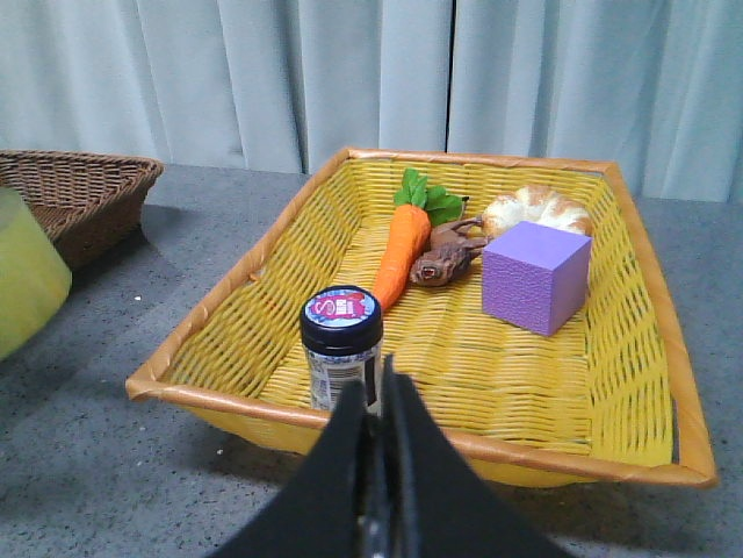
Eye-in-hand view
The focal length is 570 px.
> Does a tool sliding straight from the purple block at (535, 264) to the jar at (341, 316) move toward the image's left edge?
yes
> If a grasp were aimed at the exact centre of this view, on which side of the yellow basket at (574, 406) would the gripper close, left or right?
left
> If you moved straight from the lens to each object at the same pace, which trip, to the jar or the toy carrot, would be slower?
the toy carrot
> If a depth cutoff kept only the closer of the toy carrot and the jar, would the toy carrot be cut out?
yes
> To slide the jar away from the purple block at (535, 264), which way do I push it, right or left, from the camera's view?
left
